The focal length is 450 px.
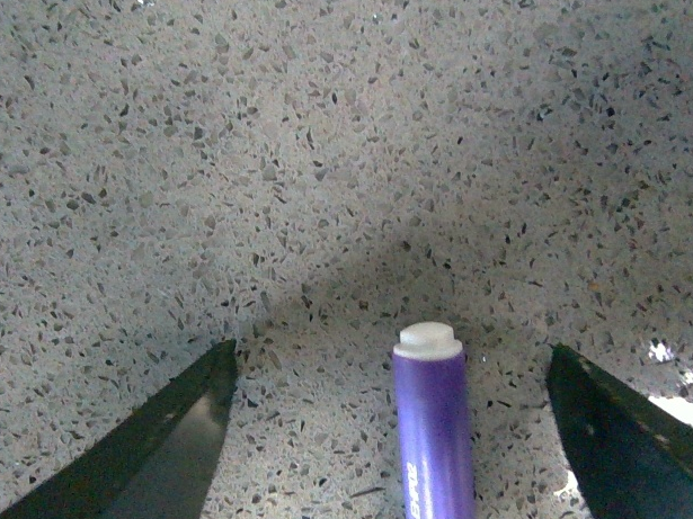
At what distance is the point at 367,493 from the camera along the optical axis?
103mm

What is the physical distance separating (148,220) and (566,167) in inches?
3.82

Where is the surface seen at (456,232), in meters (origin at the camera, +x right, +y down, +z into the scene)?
(0.025, -0.006, 0.103)

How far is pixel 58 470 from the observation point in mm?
103

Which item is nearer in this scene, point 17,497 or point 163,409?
point 163,409

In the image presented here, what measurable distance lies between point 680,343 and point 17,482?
0.158m

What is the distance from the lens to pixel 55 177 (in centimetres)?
10.4

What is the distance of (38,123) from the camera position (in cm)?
10.4

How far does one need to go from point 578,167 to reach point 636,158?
0.014 meters

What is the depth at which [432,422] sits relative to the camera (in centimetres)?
9.2

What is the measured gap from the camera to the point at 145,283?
103 millimetres

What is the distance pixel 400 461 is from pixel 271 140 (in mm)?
80

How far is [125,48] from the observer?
10.4cm

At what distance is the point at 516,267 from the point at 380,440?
0.167 ft

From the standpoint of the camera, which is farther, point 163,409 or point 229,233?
point 229,233

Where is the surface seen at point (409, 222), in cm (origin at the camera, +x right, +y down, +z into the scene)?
(1.4, -0.8, 10.3)

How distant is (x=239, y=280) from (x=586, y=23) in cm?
10.0

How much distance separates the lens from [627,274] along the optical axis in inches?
4.07

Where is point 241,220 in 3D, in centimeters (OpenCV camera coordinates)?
(-2.4, -0.9, 10.3)

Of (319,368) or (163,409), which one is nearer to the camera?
(163,409)

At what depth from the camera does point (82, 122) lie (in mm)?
104
